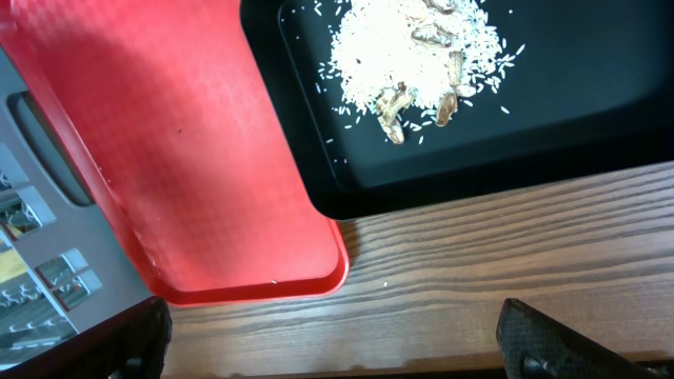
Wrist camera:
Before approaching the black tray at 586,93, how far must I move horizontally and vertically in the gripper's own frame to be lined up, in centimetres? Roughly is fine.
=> Right by 17 cm and up by 4 cm
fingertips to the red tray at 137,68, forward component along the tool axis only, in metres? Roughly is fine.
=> 0.28 m
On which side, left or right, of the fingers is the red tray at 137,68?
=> Left
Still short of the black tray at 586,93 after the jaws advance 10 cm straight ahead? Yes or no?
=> Yes
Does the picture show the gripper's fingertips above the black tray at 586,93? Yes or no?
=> No
